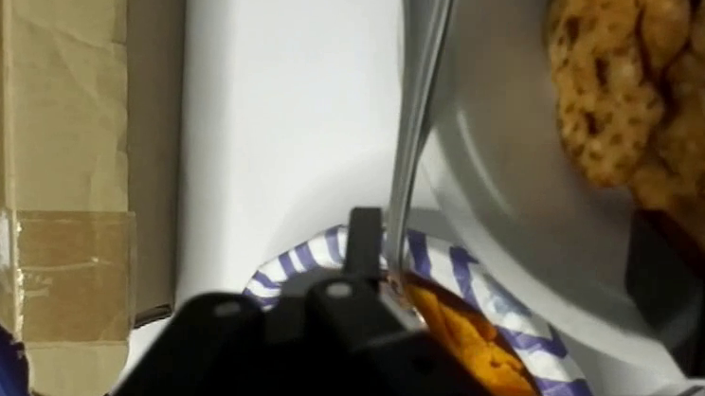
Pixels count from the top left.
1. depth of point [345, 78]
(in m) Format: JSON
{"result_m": 0.268}
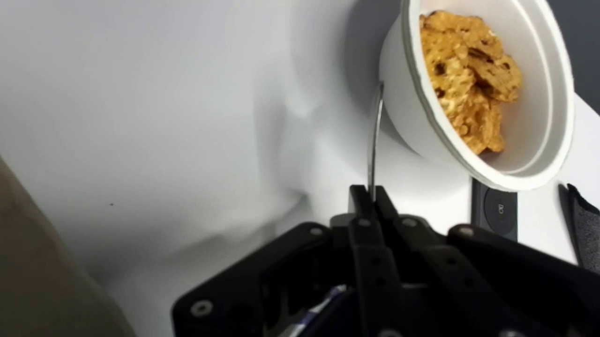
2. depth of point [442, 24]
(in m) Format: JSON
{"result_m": 0.217}
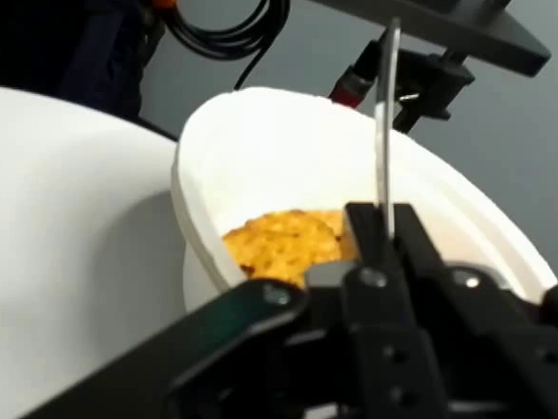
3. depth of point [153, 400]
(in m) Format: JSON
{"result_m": 0.095}
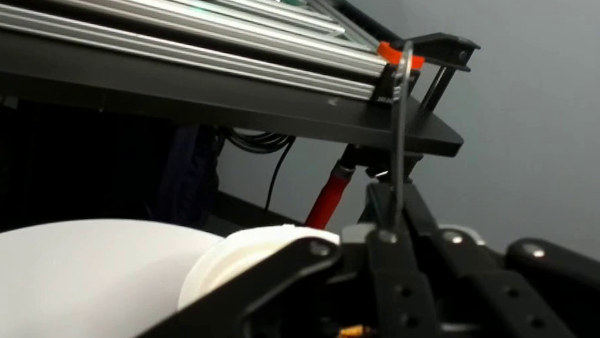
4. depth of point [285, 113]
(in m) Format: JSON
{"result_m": 0.337}
